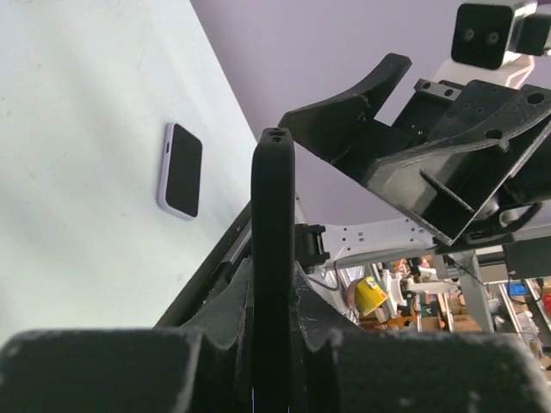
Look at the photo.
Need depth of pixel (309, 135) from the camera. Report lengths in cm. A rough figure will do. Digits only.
24

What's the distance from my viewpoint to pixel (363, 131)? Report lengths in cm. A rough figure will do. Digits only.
27

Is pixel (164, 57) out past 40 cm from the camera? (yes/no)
yes

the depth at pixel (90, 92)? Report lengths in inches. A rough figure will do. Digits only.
16

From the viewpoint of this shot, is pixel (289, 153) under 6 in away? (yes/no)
yes

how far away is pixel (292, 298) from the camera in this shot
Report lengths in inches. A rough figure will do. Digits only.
3

